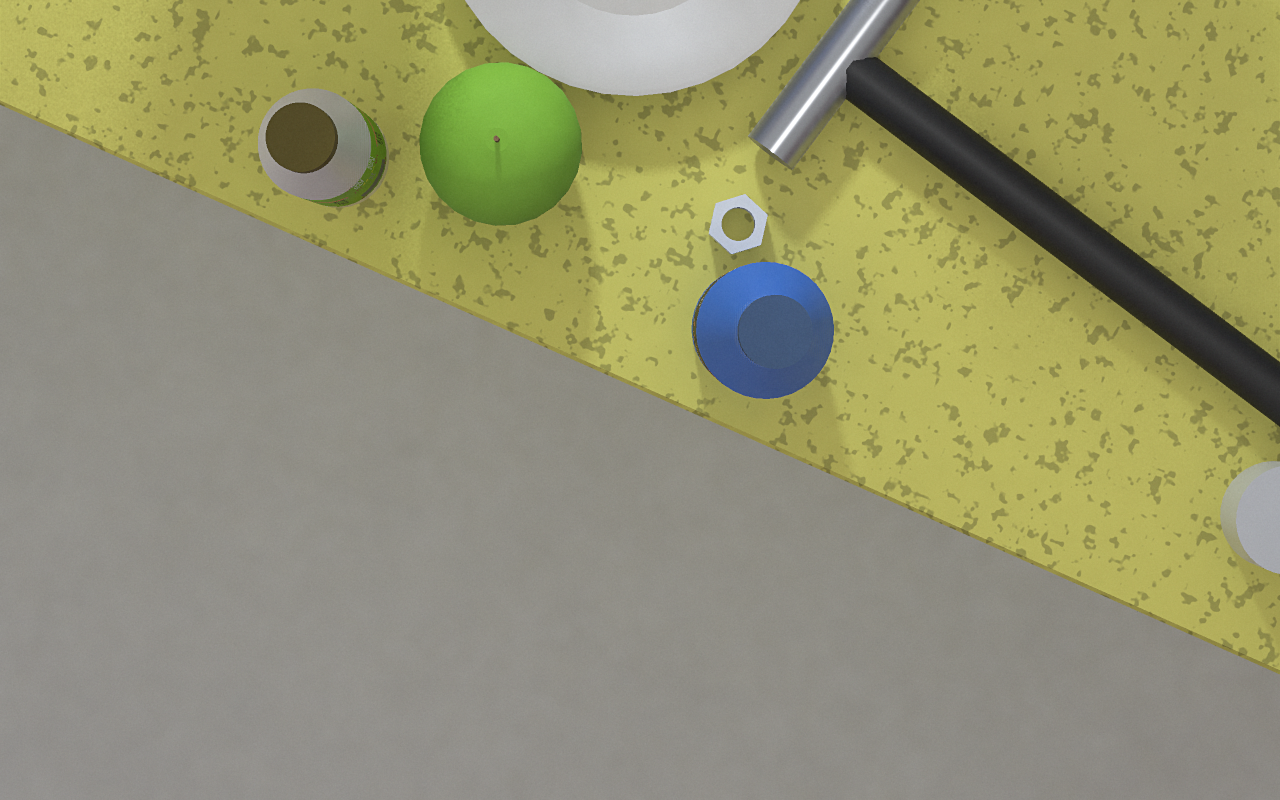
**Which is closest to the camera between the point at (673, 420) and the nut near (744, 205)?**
The nut near (744, 205) is closer.

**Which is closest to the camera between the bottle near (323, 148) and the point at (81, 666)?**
The bottle near (323, 148) is closer.

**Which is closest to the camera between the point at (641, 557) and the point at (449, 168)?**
The point at (449, 168) is closer.

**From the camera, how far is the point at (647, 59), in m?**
1.34 m.

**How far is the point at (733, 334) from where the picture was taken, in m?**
It's about 1.17 m away.

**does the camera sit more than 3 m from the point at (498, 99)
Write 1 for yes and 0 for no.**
0

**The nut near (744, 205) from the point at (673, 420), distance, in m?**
They're about 0.66 m apart.

